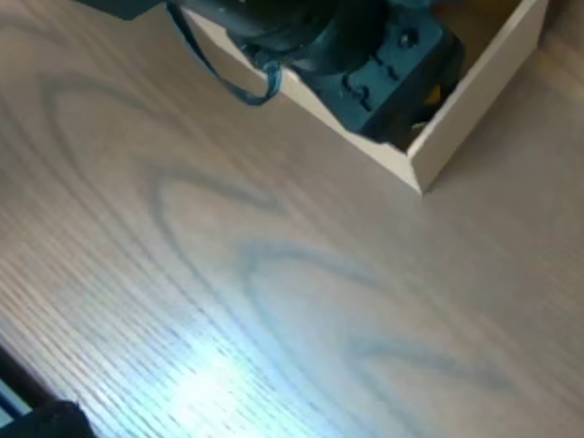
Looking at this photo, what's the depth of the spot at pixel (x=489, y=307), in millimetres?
Its depth is about 422 millimetres.
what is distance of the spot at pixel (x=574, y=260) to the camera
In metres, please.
It's about 0.412 metres away.
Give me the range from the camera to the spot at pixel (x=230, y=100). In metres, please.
Estimated at 0.494 metres.
